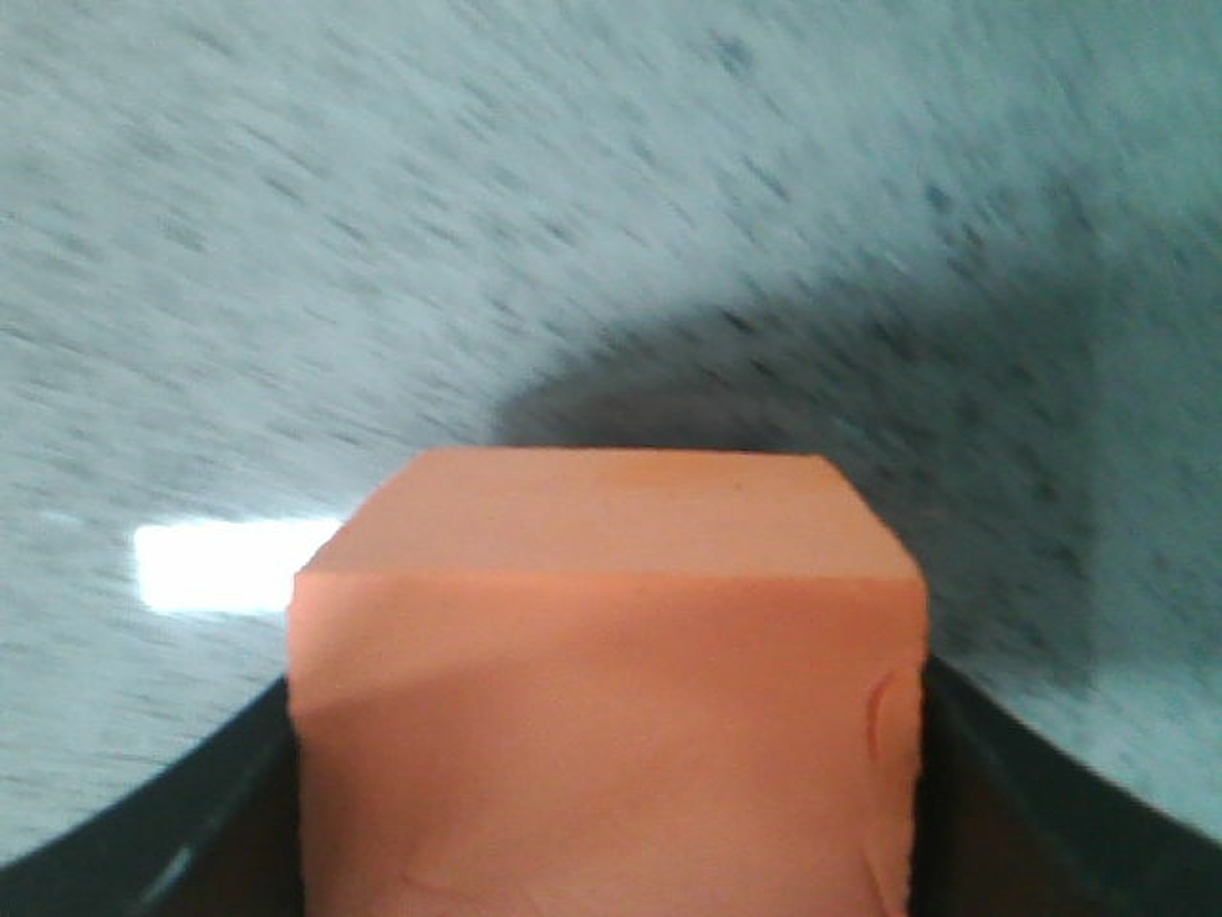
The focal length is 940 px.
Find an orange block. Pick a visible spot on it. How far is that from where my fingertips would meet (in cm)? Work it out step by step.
Where the fingertips would meet: at (629, 694), depth ≈ 11.7 cm
Orange block: at (604, 682), depth ≈ 8.8 cm
Ahead = object depth − fingertip depth = 8.8 − 11.7 = -2.9 cm
Right of the fingertips ≈ -0.3 cm
Down from the fingertips ≈ -0.9 cm
Total distance = √(ahead² + right² + down²) = √((-2.9)² + (-0.3)² + (-0.9)²) = 3.1 cm
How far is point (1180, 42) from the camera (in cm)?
14.1
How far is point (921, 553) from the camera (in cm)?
15.7
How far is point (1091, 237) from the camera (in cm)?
14.7
